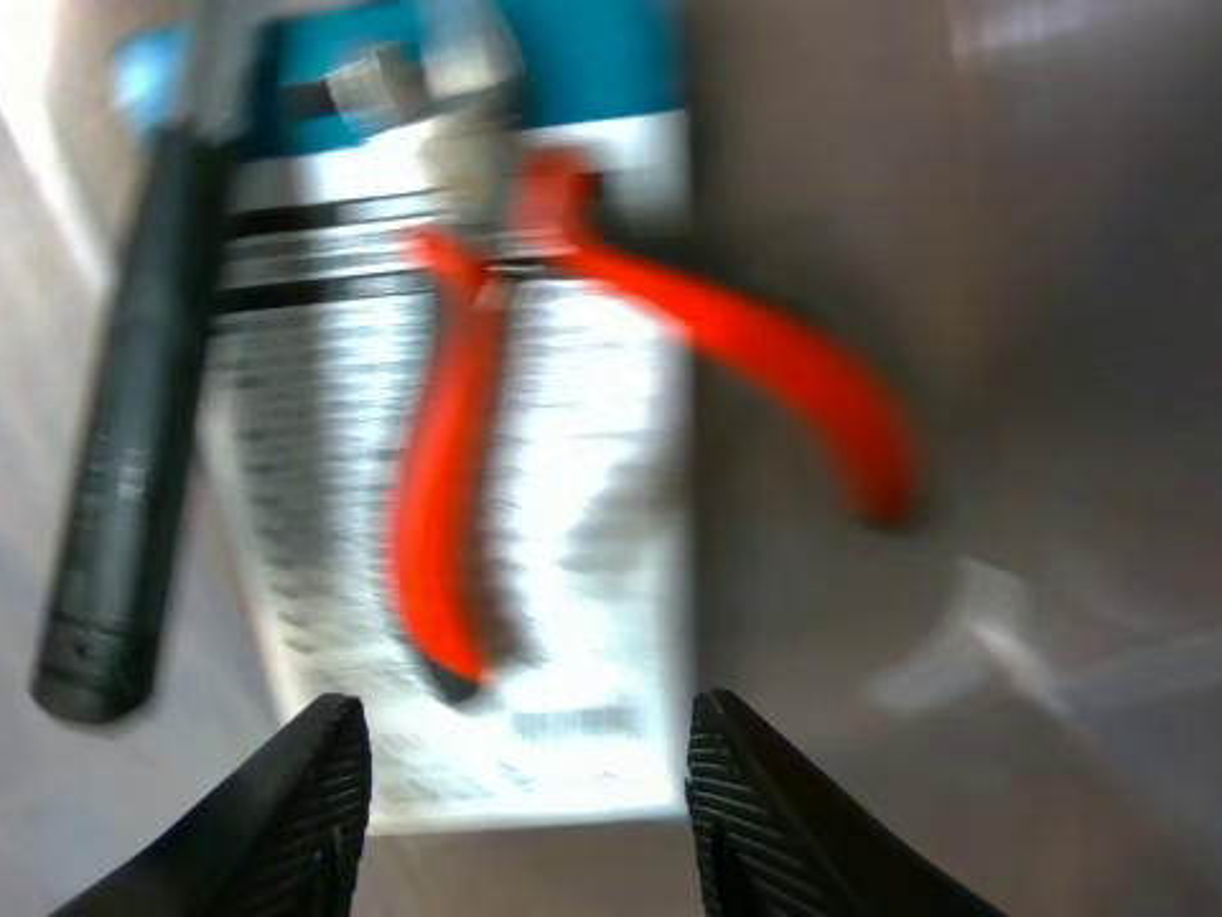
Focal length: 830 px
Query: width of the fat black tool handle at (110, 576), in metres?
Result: 0.015 metres
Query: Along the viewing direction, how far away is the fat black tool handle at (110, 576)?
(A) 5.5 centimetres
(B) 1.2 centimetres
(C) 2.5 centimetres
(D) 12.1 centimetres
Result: (D) 12.1 centimetres
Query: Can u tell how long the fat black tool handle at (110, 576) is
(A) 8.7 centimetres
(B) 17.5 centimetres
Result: (A) 8.7 centimetres
